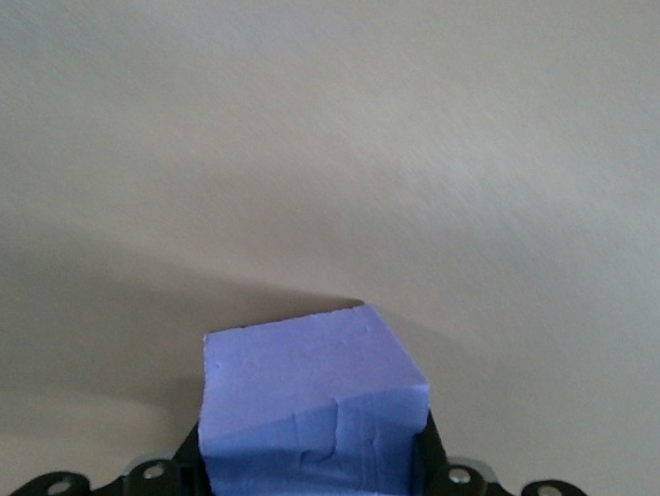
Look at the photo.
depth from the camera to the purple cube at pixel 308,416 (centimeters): 12.5
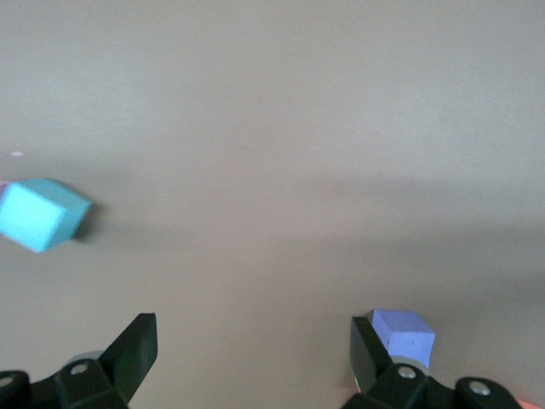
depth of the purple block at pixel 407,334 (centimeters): 42.2
